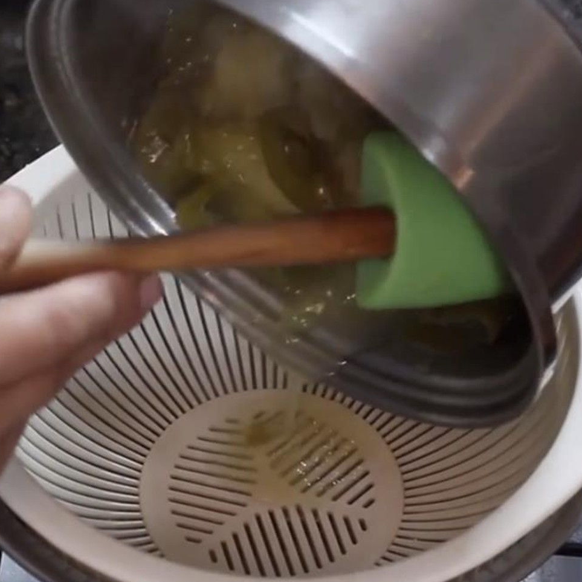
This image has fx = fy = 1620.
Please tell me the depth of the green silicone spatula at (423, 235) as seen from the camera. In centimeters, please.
The camera is 55.8 centimeters from the green silicone spatula at (423, 235).
